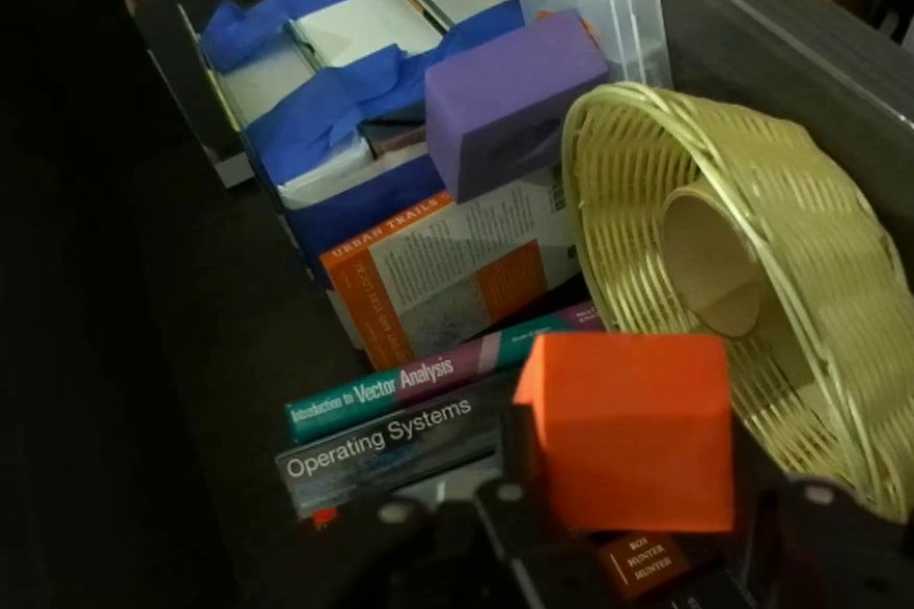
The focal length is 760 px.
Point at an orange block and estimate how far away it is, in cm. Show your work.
Position in the image: (638, 425)
Edges: (624, 334), (624, 531)
Span in the image = 531 − 334 = 197 px
Actual span ≈ 3.9 cm
Depth = focal length × actual span ÷ span in the image = 760 × 3.9 ÷ 197 = 15.0 cm
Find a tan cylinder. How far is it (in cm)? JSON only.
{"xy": [711, 260], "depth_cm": 33.0}
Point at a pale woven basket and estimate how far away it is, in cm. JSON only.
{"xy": [866, 270], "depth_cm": 25.1}
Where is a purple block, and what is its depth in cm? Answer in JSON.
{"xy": [508, 109], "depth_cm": 32.9}
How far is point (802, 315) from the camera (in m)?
0.223
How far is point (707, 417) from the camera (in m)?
0.148
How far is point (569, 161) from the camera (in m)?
0.331
